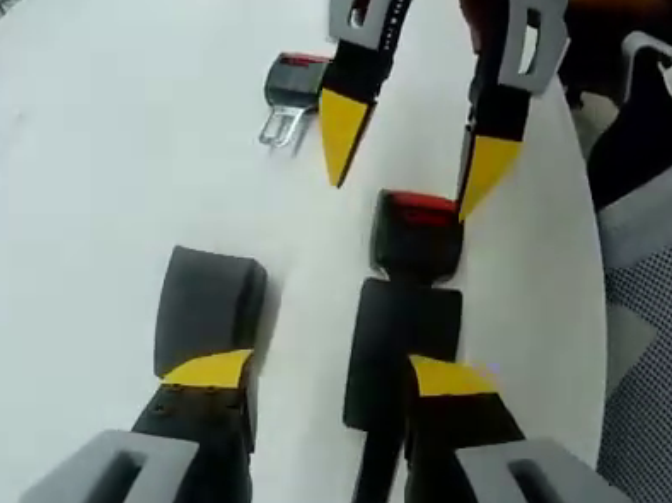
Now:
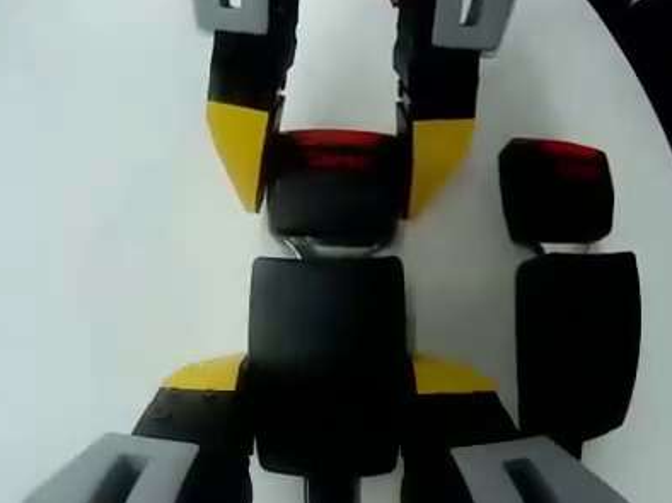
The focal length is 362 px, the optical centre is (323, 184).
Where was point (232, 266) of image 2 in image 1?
[173, 245]
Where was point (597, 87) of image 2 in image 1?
hidden
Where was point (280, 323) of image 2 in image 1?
[176, 275]
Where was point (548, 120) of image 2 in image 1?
[442, 173]
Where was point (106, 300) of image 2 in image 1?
[96, 254]
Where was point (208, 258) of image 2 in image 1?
[161, 237]
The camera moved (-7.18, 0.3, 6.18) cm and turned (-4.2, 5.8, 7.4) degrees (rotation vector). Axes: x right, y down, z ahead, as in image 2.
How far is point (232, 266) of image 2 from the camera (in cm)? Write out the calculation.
Same point in image 1: (173, 245)
Lens distortion: too large to triangulate
Estimated depth ≈ 13.7 cm
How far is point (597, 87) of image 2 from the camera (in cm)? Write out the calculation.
Same point in image 1: hidden, so can't triangulate
Estimated depth ≈ 18.2 cm
